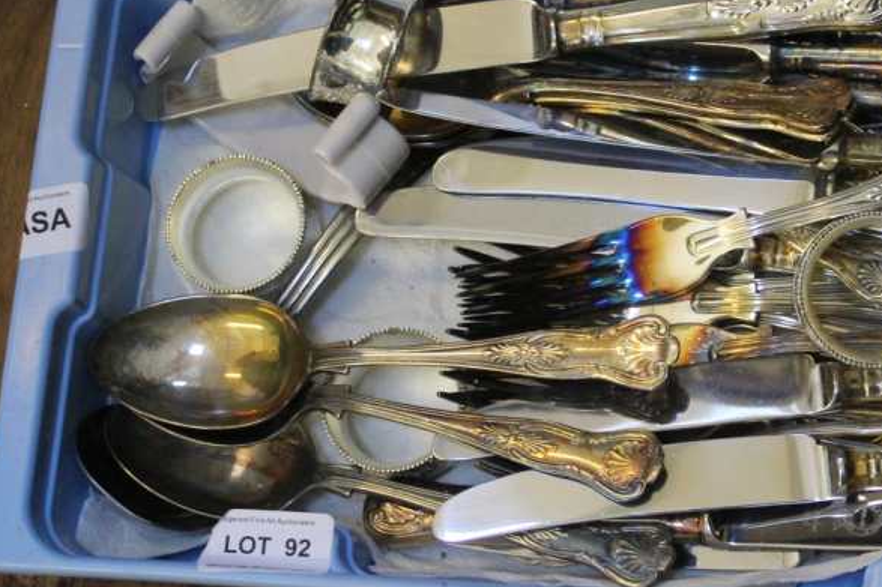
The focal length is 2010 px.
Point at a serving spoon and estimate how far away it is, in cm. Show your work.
Pixel: (308, 473)
Edge pixels: (78, 442), (669, 559)
Size in pixels = √((669 - 78)² + (559 - 442)²) = 602 px
Real size ≈ 20.2 cm
Distance from the camera = focal length × real size / size in pixels = 2010 × 20.2 / 602 = 67.4 cm
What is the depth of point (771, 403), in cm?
63.7
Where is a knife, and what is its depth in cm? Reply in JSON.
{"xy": [812, 473], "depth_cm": 63.2}
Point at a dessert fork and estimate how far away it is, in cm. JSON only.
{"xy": [705, 242], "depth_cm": 65.1}
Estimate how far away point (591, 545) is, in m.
0.65
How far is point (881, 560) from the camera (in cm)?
62.4
